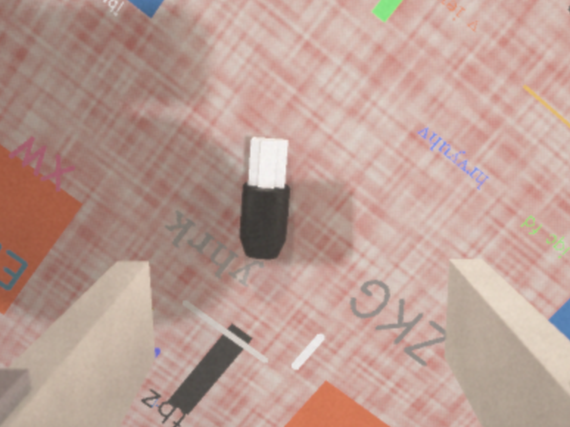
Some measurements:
Q: Camera-to-plug near column 265, row 200 range?
A: 6.9 inches
Q: What's the distance from my viewpoint to the spot at column 461, row 55?
A: 6.9 inches
Q: What's the camera's distance to the spot at column 187, row 202?
A: 7.5 inches
Q: If I drew a straight line from the spot at column 435, row 62 to the plug near column 265, row 200, how long would it be?
A: 2.8 inches
